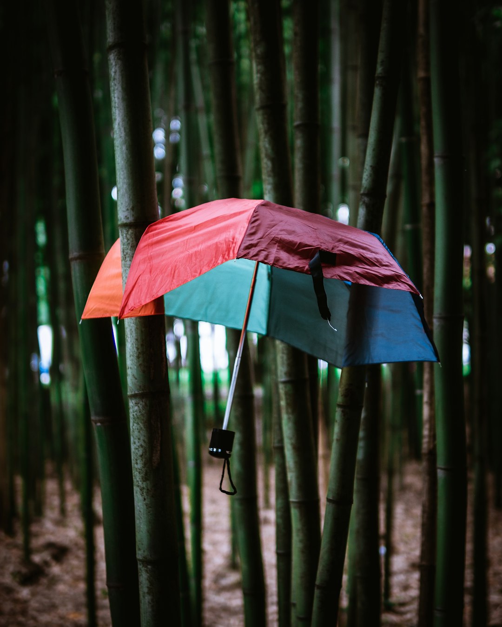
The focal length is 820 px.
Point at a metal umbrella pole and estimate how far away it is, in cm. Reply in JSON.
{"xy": [224, 434], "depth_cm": 214.3}
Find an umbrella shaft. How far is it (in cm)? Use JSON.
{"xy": [240, 348], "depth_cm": 219.8}
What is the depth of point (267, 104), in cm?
252.6
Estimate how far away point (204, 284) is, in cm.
273.7
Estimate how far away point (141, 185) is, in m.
2.197
